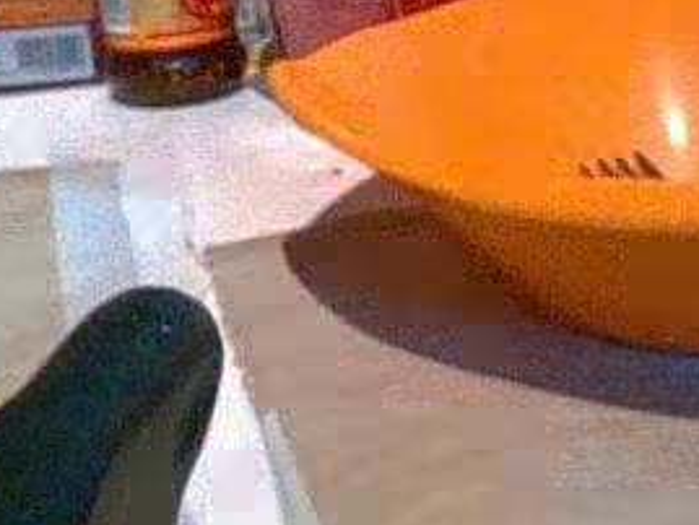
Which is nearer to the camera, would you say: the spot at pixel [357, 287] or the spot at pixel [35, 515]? the spot at pixel [35, 515]
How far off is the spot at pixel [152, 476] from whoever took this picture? 8.7 cm
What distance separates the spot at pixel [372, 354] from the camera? 24.4 cm
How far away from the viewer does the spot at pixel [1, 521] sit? 6.7 cm
